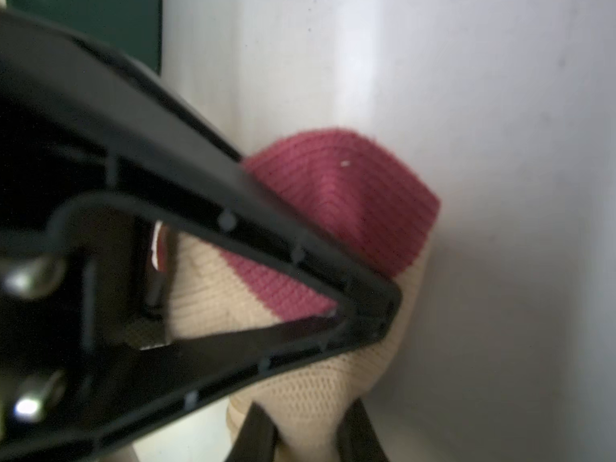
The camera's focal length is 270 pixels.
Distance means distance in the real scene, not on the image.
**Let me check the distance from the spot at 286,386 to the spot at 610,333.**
67mm

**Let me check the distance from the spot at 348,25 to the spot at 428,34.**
28mm

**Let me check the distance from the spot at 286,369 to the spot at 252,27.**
133mm

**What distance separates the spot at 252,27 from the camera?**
122mm

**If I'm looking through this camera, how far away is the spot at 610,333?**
51mm

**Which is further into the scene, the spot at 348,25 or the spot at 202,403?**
The spot at 348,25

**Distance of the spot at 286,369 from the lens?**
63mm

